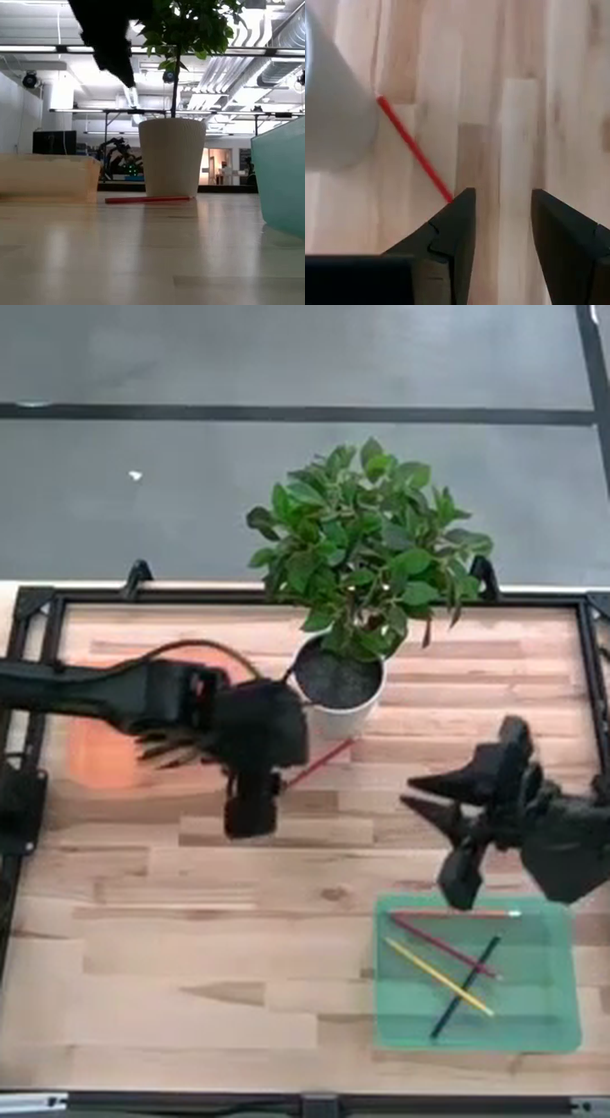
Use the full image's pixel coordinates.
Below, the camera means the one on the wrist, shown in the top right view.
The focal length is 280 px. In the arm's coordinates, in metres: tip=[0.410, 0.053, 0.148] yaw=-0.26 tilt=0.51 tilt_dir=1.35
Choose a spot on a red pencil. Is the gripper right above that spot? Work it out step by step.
Red pencil: pixel (416, 153)
Where the gripper would land: (498, 200)
Error right in the image ≈ -0.078 m
Error up in the image ≈ 0.045 m
Image right, in the arm's axes = (cos(yaw), sin(yaw)) = (cos(-0.26), sin(-0.26)) = (0.966, -0.257)
Image up, in the arm's axes = (-sin(yaw), cos(yaw)) = (0.257, 0.966)
Move = error right * image right + error up * image up = -0.078 * (0.966, -0.257) + 0.045 * (0.257, 0.966) = (-0.064, 0.064) m
Target = tip + move = (0.410, 0.053) + (-0.064, 0.064) = (0.346, 0.117) m
Distance to move = sqrt((-0.064)^2 + 0.064^2) = 0.091 m
Lined up (within 0.02 m)? 0.091 >= 0.02, so no
